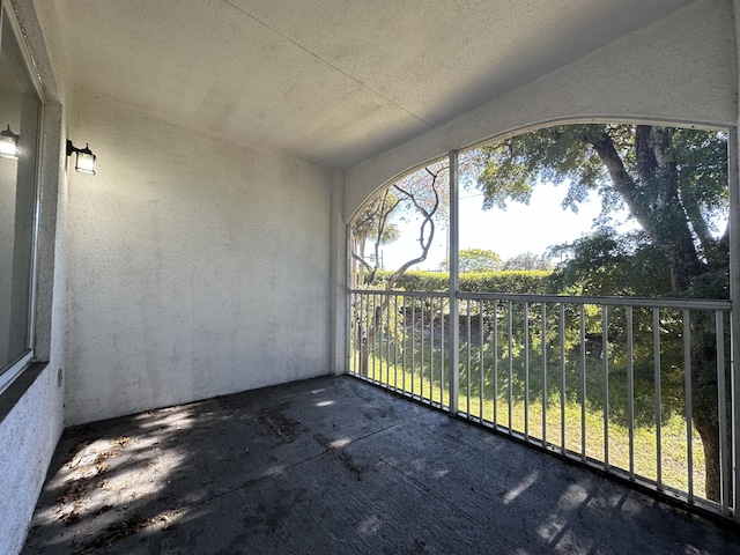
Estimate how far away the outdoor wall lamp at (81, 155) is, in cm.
225.6
